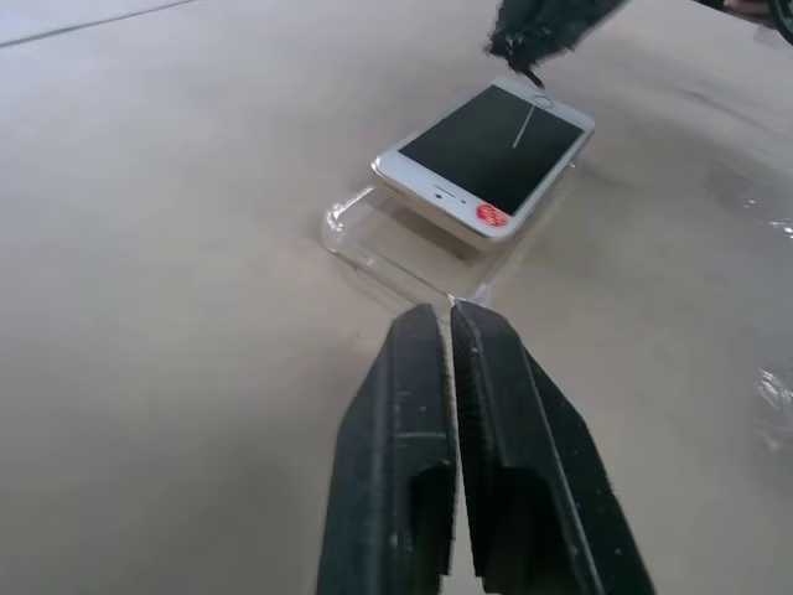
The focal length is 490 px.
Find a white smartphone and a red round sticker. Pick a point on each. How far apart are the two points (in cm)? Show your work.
White smartphone: at (480, 170), depth ≈ 17.7 cm
Red round sticker: at (488, 213), depth ≈ 16.2 cm
Offset in the image plane ≈ 1.8 cm
Depth offset = 17.7 - 16.2 = 1.5 cm
Distance = √(offset in the image plane² + depth offset²) = √(1.8² + 1.5²) = 2.3 cm
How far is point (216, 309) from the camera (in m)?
0.117
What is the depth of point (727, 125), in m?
0.285
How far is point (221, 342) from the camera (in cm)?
11.1
